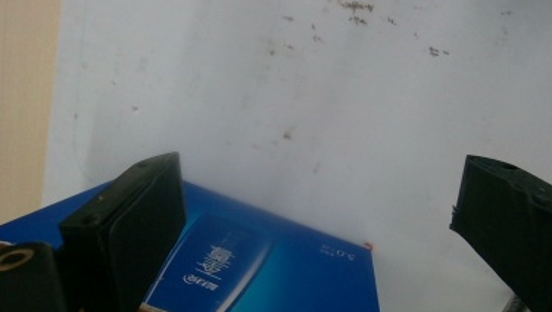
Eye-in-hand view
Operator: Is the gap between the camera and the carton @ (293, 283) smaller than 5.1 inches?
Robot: No.
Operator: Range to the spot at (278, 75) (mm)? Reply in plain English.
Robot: Relative to the camera, the spot at (278, 75) sits at a depth of 289 millimetres.
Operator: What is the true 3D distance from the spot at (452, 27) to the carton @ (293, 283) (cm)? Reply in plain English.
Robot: The 3D distance between the spot at (452, 27) and the carton @ (293, 283) comes to 23.7 centimetres.
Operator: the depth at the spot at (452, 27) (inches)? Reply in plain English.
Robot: The range from the camera to the spot at (452, 27) is 10.0 inches.
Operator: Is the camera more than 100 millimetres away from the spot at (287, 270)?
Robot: Yes.
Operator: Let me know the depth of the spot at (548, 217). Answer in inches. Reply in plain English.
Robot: The spot at (548, 217) appears at a camera distance of 2.4 inches.
